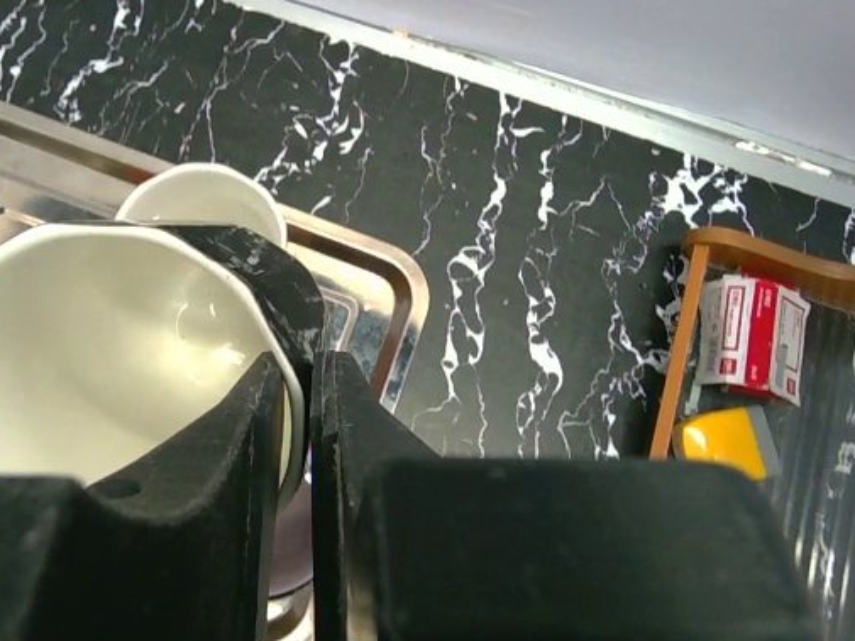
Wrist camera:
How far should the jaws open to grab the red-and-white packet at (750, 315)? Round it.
approx. 6 cm
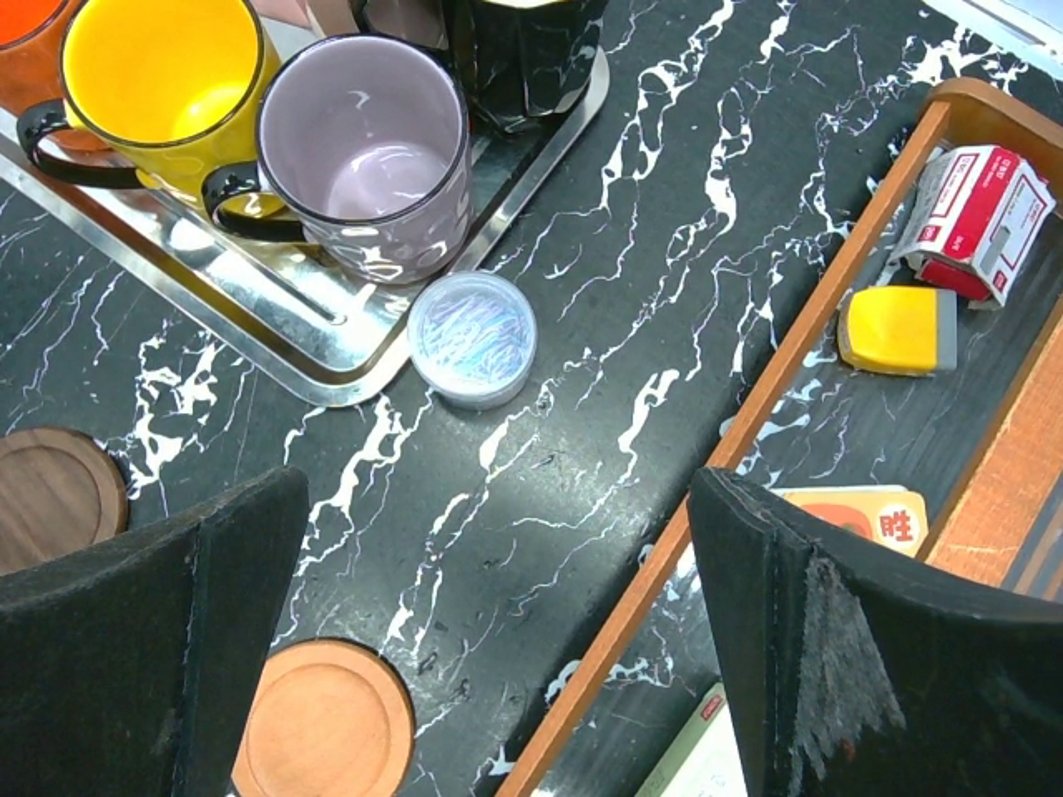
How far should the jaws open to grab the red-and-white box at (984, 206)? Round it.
approx. 6 cm
